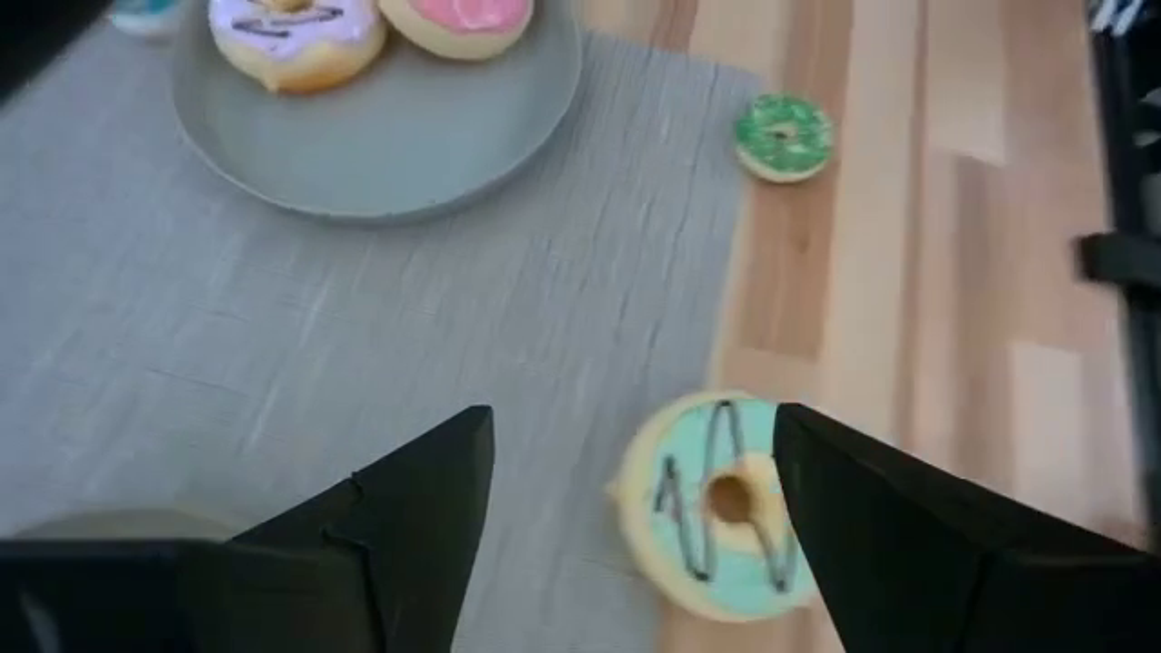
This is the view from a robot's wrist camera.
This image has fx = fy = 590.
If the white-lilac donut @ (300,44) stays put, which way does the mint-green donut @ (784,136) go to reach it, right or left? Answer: left
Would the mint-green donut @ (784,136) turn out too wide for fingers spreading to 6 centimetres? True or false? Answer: false
